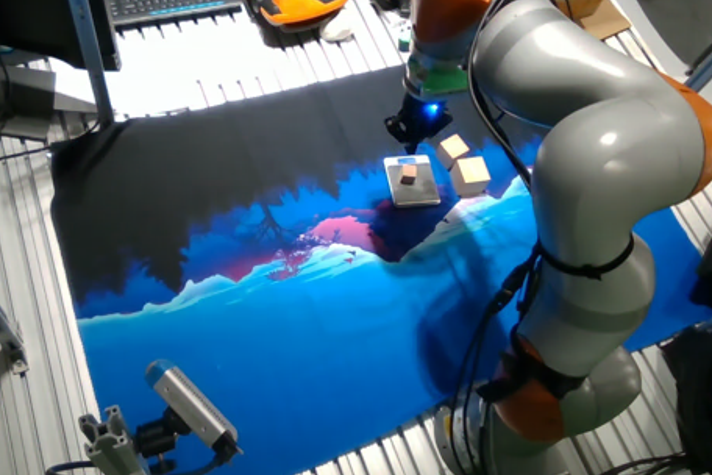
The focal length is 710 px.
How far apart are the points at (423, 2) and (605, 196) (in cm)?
43.4
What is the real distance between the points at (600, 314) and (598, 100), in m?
0.26
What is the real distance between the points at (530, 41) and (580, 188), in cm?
22.1
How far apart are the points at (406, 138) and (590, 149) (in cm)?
58.8
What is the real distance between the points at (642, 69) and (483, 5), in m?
0.27
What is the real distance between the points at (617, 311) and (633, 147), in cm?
22.6
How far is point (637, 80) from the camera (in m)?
0.81
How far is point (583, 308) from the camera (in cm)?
86.3
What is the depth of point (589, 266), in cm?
81.2
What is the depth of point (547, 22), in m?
0.86
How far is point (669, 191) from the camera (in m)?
0.75
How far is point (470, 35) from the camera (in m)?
1.06
